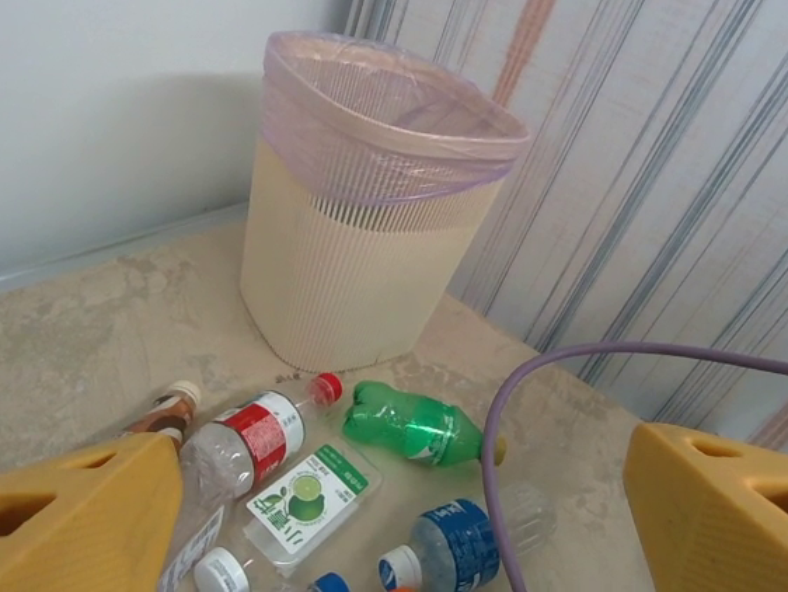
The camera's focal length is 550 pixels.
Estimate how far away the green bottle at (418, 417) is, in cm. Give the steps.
Real size ≈ 5.8 cm
Endpoints: (406, 456), (426, 397)
Apparent size = √((426 - 406)² + (456 - 397)²) = 62 px
Distance = focal length · real size / apparent size = 550 · 5.8 / 62 = 51.5 cm
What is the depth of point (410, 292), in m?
0.584
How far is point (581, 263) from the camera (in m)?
0.775
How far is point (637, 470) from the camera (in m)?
0.090
